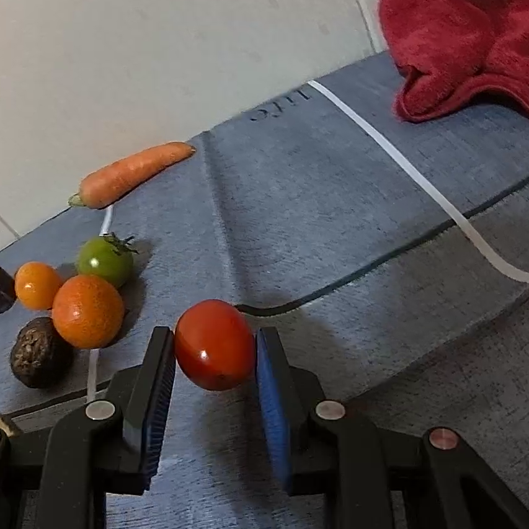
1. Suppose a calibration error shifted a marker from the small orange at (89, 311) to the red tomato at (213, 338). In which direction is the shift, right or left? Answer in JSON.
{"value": "right"}
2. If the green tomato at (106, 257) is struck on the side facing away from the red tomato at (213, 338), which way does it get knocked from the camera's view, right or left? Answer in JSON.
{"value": "right"}
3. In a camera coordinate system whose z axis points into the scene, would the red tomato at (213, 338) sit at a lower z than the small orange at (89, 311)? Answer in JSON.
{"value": "yes"}
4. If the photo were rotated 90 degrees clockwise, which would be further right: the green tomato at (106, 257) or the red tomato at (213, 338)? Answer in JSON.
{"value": "the green tomato"}
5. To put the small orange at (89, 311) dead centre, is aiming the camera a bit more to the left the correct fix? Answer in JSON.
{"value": "yes"}
